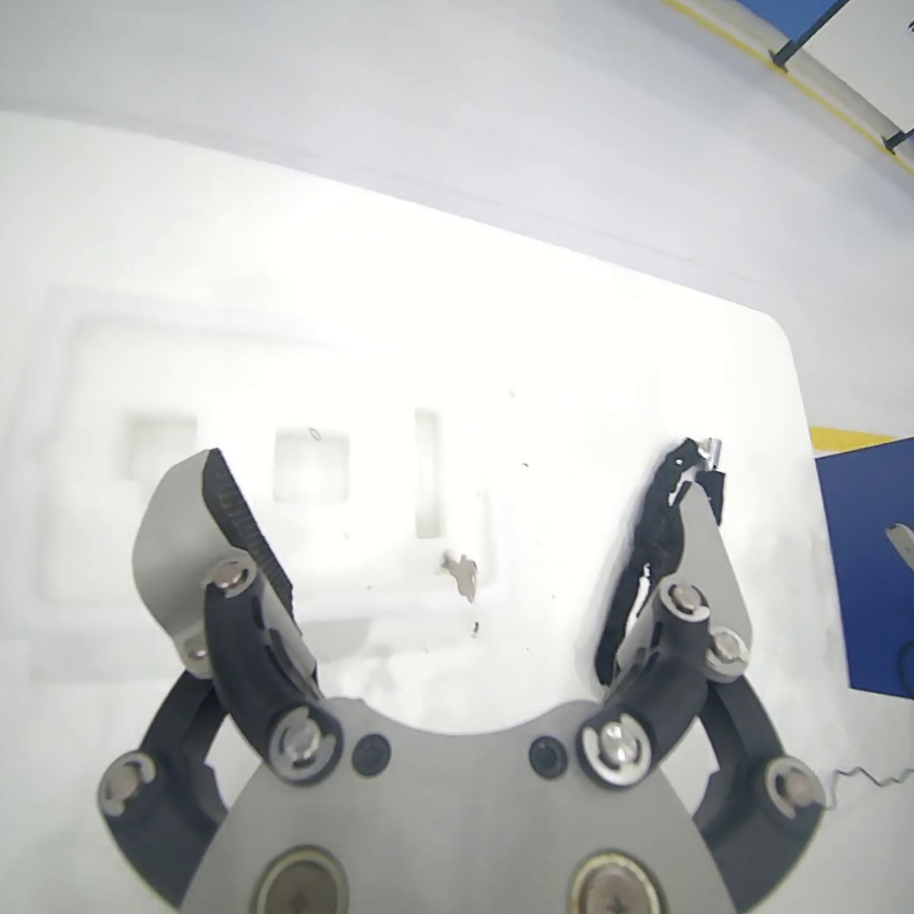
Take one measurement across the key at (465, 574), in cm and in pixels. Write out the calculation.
Real size ≈ 3.9 cm
Endpoints: (448, 551), (476, 590)
Size in the image = sqrt((476 - 448)^2 + (590 - 551)^2) = 48 px
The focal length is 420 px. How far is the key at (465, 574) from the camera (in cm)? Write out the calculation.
Depth = focal length * real size / size in the image = 420 * 3.9 / 48 = 34.1 cm
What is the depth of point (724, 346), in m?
0.521
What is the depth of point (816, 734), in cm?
44.7
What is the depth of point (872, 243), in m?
2.213
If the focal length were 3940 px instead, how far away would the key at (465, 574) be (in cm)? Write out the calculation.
Depth = focal length * real size / size in the image = 3940 * 3.9 / 48 = 320.1 cm
